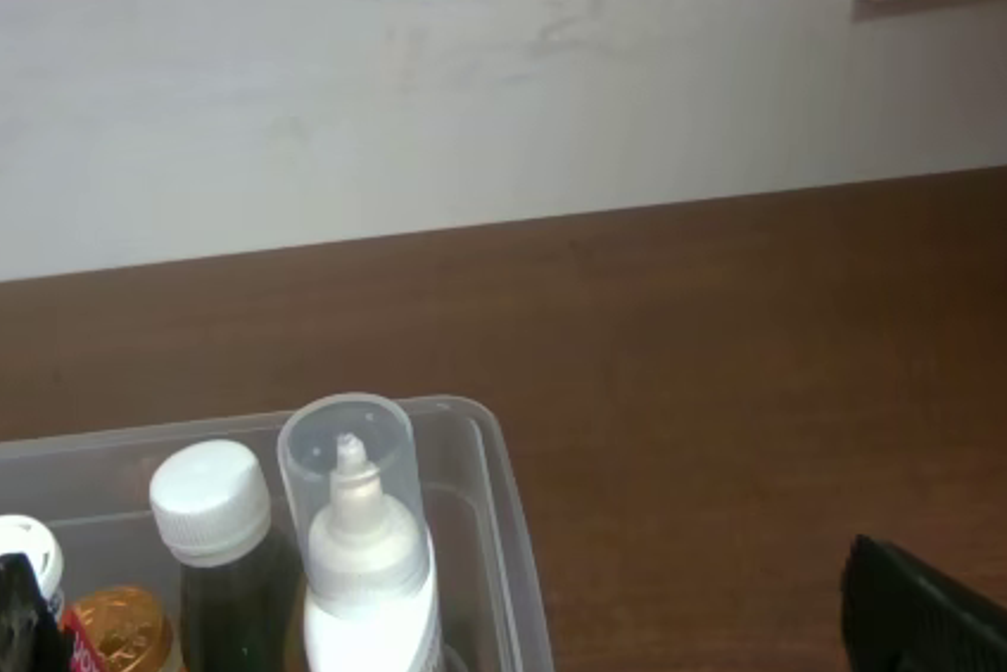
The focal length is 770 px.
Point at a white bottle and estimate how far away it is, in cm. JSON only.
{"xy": [366, 549], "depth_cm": 16.9}
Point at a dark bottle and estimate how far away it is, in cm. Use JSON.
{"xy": [210, 497], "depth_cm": 19.9}
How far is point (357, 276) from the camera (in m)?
0.571
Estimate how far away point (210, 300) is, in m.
0.564
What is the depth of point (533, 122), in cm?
59.1
